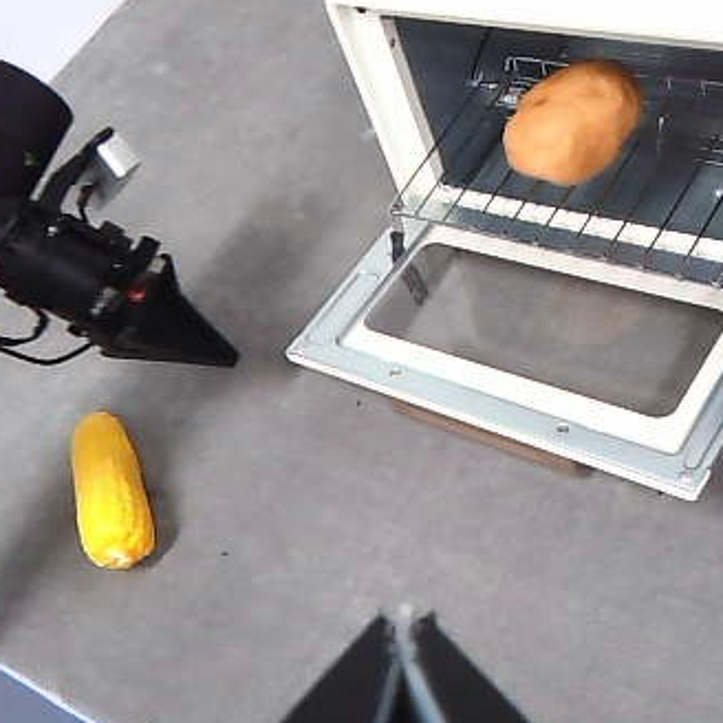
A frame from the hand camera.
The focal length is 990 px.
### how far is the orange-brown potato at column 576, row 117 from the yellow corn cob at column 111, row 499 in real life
37.2 cm.

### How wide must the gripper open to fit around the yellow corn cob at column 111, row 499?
4.2 cm.

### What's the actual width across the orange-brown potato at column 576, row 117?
6.4 cm.

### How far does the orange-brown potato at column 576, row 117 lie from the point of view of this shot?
57.5 cm.

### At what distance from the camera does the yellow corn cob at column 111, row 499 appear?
64.4 cm.

